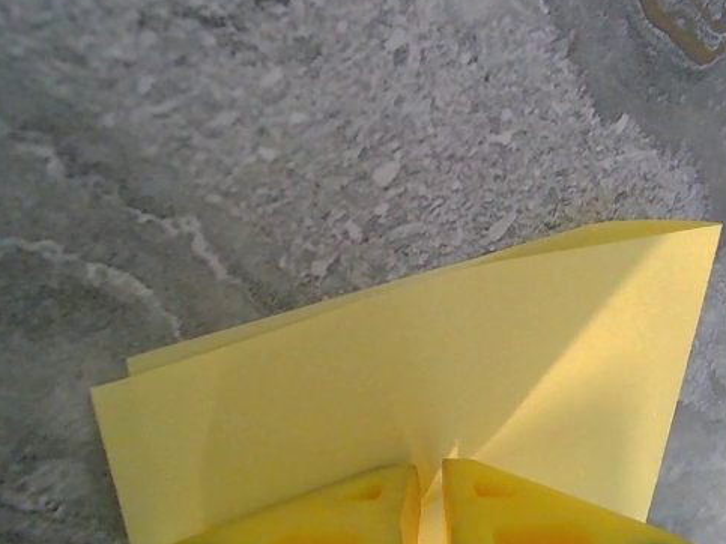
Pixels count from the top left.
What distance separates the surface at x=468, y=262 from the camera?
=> 84 mm
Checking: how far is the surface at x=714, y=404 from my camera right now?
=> 156 mm
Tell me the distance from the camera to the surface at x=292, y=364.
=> 72 mm
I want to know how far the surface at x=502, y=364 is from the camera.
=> 92 mm
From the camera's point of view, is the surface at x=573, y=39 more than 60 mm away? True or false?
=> True
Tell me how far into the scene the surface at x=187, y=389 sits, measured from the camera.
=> 66 mm
